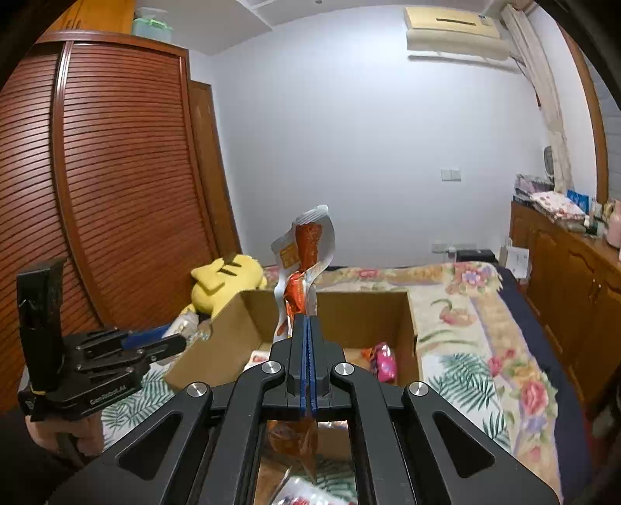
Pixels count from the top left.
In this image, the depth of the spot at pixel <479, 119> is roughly 1.25 metres.
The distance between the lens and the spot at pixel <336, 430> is 0.17 metres.
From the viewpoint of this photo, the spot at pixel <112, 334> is 0.18 metres away.
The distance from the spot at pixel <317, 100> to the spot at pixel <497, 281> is 1.76 metres.
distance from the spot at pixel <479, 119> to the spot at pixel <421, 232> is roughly 1.10 metres
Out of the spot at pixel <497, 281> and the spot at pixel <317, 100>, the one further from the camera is the spot at pixel <317, 100>.
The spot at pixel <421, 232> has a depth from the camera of 1.81 metres.
